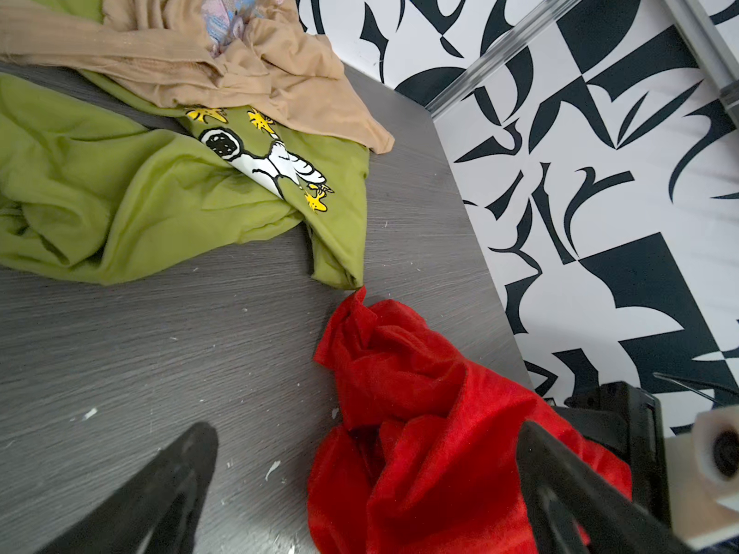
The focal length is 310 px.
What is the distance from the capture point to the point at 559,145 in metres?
0.667

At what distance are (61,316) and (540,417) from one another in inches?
11.92

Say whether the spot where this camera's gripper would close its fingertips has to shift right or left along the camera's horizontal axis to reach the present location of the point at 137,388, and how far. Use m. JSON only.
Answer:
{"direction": "left", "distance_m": 0.158}

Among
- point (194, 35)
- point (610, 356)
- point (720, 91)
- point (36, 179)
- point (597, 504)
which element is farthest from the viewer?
point (610, 356)

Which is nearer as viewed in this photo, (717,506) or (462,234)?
(717,506)

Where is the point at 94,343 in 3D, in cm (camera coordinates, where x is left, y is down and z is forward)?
(18.4, 4.1, 20.4)

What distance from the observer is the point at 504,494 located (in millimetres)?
174

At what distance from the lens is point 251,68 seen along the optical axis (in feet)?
0.983

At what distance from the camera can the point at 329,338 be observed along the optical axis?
0.330 metres

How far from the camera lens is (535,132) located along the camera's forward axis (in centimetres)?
69.3

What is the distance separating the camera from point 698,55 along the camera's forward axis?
0.510m

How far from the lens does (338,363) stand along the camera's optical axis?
1.016ft

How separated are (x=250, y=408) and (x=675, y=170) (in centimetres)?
76.3

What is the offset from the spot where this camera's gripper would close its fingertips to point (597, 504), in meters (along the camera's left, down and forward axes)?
(-0.050, -0.003, -0.029)

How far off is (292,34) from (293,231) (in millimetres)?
227

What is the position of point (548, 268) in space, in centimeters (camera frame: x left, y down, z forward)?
(-40.0, -1.9, 70.6)

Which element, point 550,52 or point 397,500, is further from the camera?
point 550,52

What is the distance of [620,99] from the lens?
1.950 feet

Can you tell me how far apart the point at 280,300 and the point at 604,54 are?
75.5cm

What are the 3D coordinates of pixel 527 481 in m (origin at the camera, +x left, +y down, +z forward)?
(-0.045, 0.054, 0.092)

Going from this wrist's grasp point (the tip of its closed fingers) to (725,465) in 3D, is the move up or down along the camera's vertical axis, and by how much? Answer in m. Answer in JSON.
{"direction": "down", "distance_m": 0.032}

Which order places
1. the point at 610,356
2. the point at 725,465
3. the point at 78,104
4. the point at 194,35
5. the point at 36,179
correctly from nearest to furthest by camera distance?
the point at 725,465 < the point at 36,179 < the point at 78,104 < the point at 194,35 < the point at 610,356

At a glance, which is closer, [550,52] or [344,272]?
[344,272]

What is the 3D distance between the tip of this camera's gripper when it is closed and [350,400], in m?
0.205

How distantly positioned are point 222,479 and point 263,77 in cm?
34.1

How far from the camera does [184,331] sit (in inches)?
9.62

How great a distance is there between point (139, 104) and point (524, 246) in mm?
739
